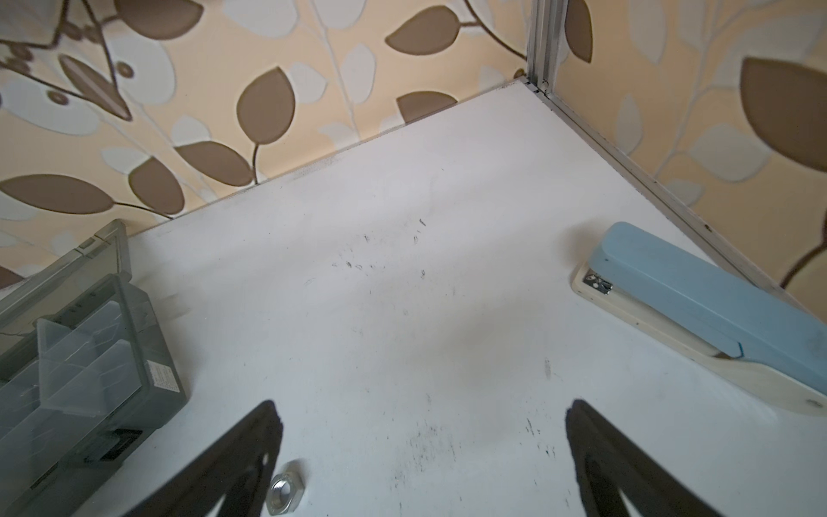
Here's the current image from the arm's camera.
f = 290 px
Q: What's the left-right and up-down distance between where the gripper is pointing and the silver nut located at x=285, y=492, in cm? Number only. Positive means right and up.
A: (-10.8, -17.4)
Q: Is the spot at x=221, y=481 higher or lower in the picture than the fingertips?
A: lower
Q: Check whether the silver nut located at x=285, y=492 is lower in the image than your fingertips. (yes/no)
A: yes
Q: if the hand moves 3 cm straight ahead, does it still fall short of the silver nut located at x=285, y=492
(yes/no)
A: yes
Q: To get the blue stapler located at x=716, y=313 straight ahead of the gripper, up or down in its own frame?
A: down
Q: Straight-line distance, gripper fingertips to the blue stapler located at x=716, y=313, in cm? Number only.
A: 20.8
